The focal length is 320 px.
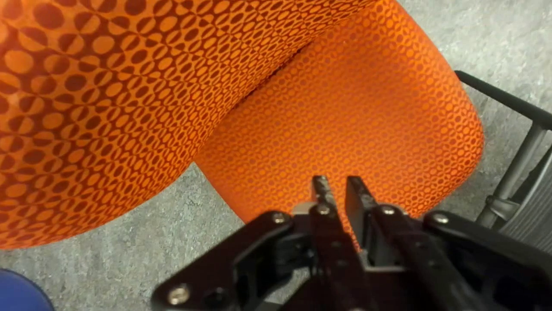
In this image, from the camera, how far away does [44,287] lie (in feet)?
4.295

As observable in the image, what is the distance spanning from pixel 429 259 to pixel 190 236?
3.902ft

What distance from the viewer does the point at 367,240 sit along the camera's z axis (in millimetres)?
134

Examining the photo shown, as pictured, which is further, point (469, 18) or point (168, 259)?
point (168, 259)

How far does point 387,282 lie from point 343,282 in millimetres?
18

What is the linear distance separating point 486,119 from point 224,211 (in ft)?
3.086

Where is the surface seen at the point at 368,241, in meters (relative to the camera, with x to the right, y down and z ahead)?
(0.039, 0.036, 0.134)

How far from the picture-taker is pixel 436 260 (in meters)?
0.091

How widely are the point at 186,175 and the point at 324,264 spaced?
1085 millimetres

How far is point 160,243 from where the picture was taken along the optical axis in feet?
3.958

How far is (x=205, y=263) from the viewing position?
9.6 centimetres

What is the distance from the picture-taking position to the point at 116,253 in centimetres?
123.7

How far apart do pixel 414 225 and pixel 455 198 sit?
115.7cm

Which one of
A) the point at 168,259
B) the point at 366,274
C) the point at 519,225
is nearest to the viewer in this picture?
the point at 366,274

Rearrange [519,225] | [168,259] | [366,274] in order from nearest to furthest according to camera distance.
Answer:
[366,274] < [519,225] < [168,259]

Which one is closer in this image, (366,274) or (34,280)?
(366,274)

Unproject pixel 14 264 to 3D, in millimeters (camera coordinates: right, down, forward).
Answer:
(-1067, 438, 1289)

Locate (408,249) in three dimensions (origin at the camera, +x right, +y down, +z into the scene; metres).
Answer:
(0.040, 0.028, 0.096)

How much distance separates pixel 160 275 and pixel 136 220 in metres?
0.245

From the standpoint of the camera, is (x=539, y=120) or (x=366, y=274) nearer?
(x=366, y=274)

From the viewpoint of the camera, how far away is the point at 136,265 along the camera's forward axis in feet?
4.079

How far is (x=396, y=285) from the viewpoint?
0.090 meters

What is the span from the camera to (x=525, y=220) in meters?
0.597
